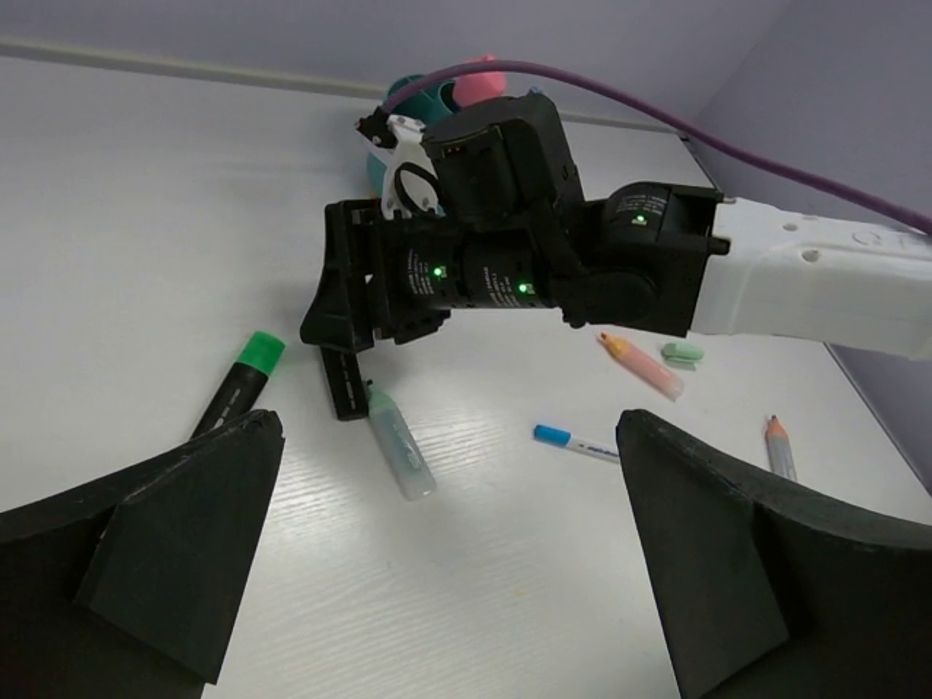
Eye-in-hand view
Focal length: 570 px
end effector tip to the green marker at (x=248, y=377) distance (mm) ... 296
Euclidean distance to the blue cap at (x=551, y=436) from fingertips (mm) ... 357
